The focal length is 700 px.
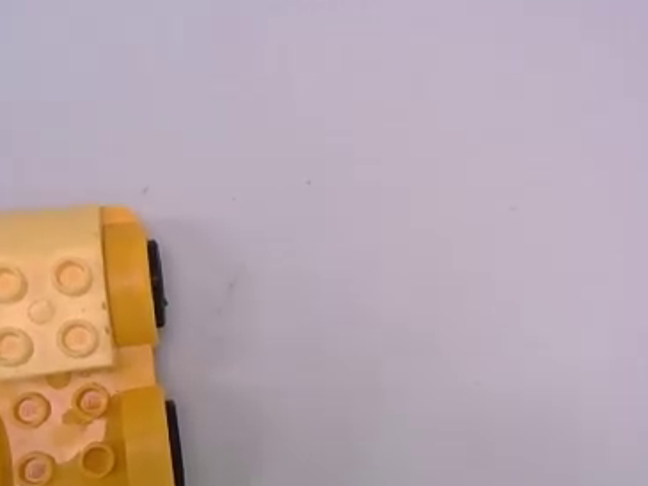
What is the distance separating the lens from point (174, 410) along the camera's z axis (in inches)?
8.10

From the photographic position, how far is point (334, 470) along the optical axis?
0.22 meters

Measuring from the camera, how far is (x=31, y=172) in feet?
0.73

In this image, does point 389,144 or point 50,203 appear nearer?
point 50,203

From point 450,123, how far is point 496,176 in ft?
0.09

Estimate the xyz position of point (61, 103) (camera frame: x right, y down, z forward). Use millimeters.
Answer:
(-84, -44, 229)

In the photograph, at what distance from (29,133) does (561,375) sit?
0.647 feet

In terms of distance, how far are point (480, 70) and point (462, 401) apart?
125 mm

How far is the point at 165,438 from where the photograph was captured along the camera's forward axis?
185 mm

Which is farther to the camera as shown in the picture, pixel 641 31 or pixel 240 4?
pixel 641 31

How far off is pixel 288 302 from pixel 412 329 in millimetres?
44

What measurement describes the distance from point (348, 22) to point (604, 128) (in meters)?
0.11

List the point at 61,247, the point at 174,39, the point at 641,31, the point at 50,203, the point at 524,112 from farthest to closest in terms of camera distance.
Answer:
the point at 641,31
the point at 524,112
the point at 174,39
the point at 50,203
the point at 61,247

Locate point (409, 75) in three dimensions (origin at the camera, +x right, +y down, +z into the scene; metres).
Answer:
(0.032, -0.062, 0.259)

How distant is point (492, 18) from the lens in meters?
0.27

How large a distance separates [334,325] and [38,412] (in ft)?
0.31

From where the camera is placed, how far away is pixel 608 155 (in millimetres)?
270

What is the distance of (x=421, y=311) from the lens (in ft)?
0.78

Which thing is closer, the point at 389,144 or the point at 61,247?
the point at 61,247

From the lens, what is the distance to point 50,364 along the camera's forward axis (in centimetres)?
17.8

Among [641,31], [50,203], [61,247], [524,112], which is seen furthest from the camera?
[641,31]

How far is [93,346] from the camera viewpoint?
17.9 centimetres

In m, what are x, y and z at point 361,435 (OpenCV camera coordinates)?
(0.012, 0.063, 0.225)
